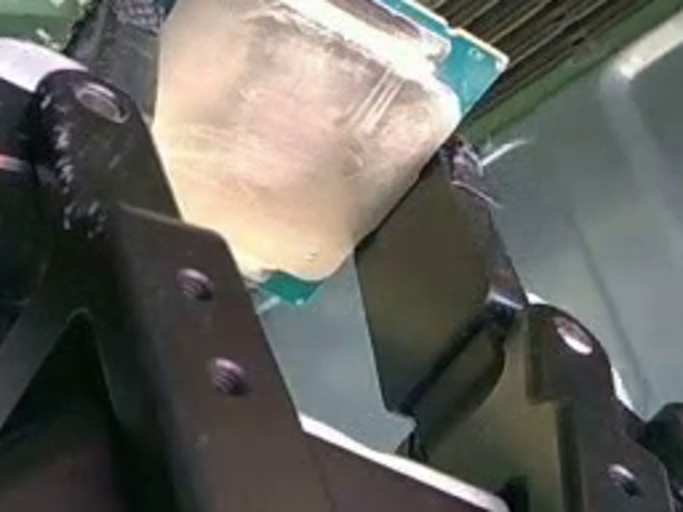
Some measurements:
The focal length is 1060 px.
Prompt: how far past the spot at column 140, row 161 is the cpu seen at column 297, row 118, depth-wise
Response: The cpu seen at column 297, row 118 is farther from the camera than the spot at column 140, row 161 by 3.9 centimeters.

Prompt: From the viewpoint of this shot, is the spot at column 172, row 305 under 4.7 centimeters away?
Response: No

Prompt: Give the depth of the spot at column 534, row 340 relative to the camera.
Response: From the viewpoint of this photo, the spot at column 534, row 340 is 11.9 centimeters away.

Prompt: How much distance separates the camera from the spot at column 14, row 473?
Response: Judging by eye, the spot at column 14, row 473 is 7.0 centimeters from the camera.

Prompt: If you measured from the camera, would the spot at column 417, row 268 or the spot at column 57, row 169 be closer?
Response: Comparing the spot at column 417, row 268 with the spot at column 57, row 169, the nearer to the camera is the spot at column 57, row 169.

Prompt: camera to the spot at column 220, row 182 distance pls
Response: Seen from the camera, the spot at column 220, row 182 lies at a depth of 14.9 centimeters.

